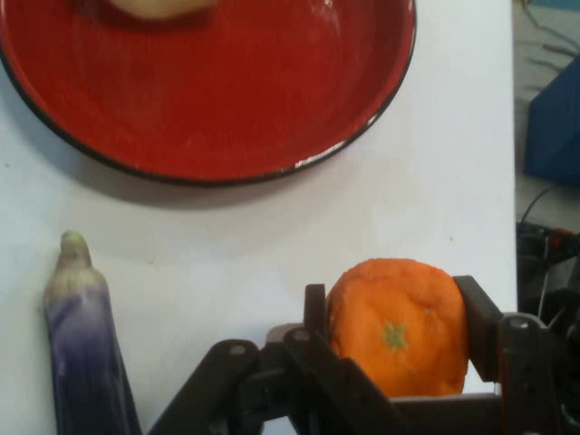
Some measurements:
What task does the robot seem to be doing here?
picking and placing produce
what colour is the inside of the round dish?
red
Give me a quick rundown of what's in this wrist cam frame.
A black gripper holds an orange fruit over a white surface, with a red dish with a dark rim and a purple eggplant-like item nearby.
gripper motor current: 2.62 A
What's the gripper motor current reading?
The gripper motor current reads 2.62 A.
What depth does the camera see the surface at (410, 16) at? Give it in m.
0.335 m
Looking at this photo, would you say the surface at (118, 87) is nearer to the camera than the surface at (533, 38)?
yes
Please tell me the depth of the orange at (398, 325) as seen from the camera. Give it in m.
0.157 m
